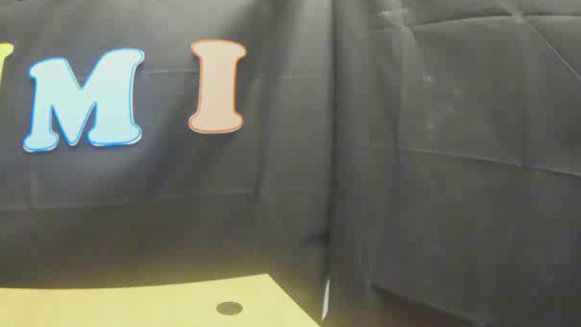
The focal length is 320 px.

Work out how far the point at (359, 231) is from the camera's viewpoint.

79.9 centimetres

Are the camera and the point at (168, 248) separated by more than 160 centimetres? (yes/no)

no

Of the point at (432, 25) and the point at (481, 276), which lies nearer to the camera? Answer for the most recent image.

the point at (481, 276)

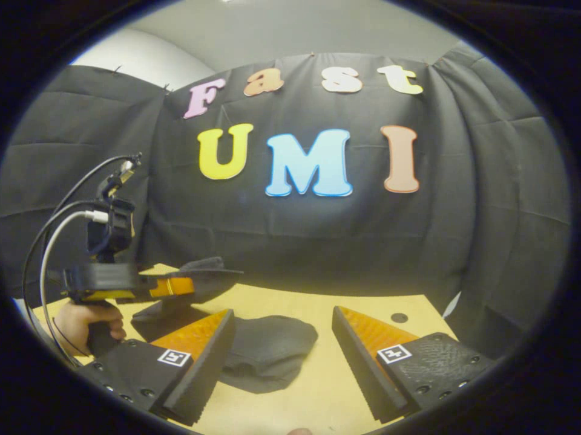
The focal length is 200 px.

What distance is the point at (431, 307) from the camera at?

42.6 centimetres

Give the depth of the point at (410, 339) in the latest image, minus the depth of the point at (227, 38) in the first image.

-69.1 centimetres

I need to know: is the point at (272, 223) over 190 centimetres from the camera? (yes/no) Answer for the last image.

no

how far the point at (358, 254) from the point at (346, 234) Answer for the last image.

10.2 centimetres

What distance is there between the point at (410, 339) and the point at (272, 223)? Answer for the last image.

75.0 centimetres

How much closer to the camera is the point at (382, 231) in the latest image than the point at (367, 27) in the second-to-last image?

14.7 centimetres

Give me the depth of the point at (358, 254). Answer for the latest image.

70.5 centimetres

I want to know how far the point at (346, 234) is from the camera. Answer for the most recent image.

71.8 centimetres

